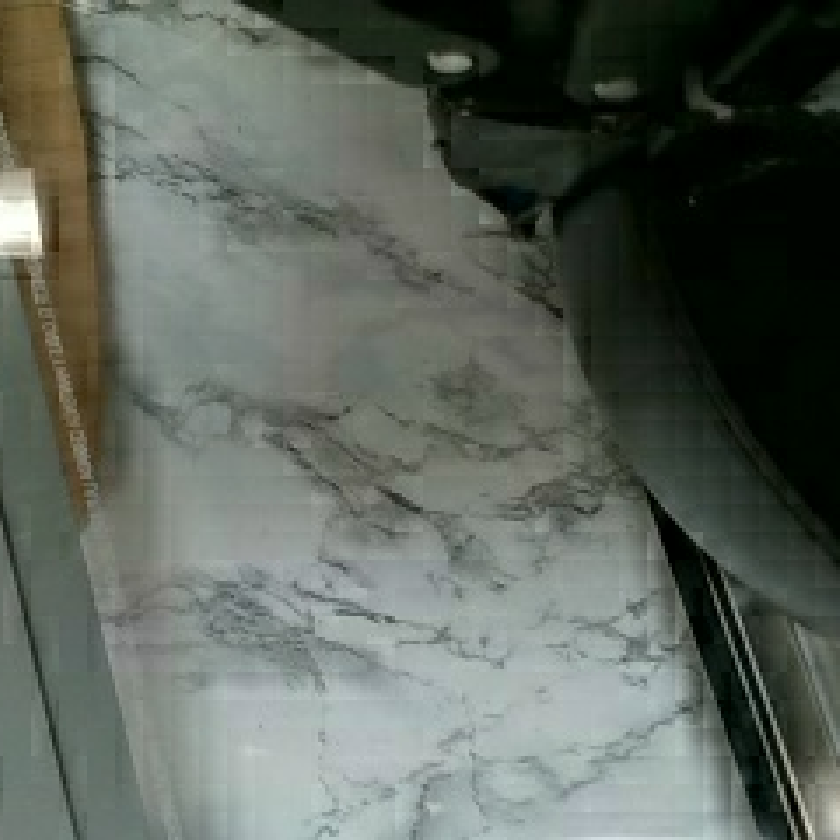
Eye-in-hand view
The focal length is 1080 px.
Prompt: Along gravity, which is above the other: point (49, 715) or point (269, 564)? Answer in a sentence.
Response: It's point (49, 715).

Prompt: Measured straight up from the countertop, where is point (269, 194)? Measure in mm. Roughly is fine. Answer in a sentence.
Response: It's 0 millimeters up.

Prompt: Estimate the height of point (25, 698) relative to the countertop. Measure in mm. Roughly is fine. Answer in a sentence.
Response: It's 79 millimeters up.

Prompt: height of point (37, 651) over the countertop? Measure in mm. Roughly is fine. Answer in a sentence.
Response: It's 77 millimeters up.

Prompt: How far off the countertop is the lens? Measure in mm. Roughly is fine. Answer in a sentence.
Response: It's 259 millimeters up.

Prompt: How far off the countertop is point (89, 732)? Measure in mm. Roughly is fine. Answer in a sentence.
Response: Its height is 75 millimeters.

